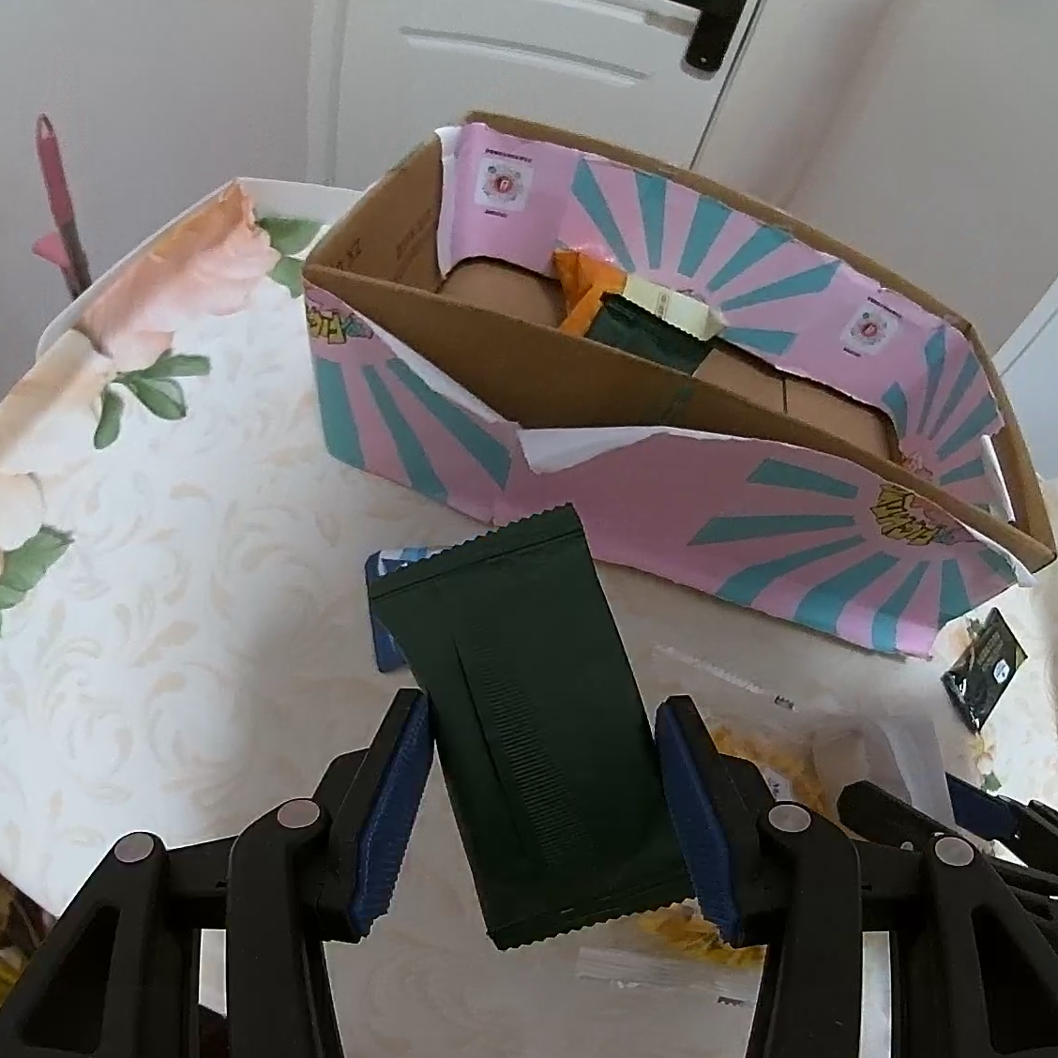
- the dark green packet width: 4.4 centimeters
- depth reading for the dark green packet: 11.5 centimeters
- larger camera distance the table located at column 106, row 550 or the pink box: the table
